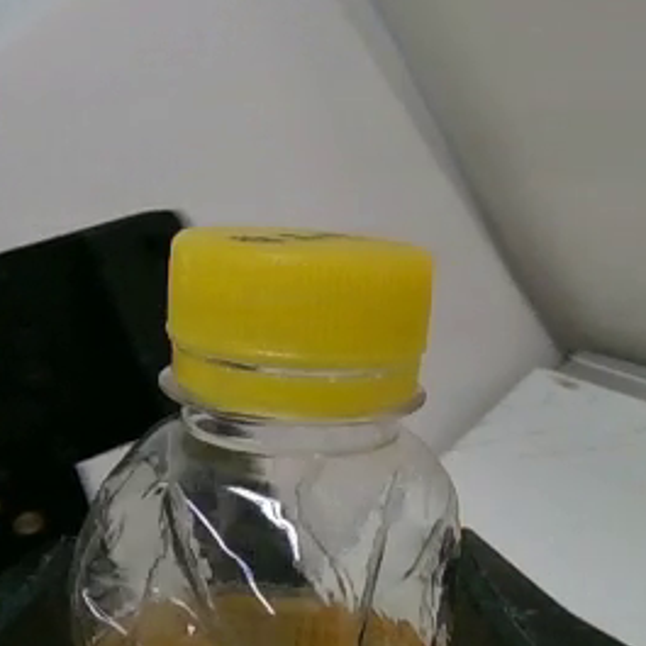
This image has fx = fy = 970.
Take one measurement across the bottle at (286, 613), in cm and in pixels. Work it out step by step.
Actual size ~ 4.6 cm
Edge pixels: (74, 608), (444, 618)
Size in the image = sqrt((444 - 74)**2 + (618 - 608)**2) = 370 px
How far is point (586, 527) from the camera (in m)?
0.795
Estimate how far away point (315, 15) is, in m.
0.846
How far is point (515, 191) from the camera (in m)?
0.918
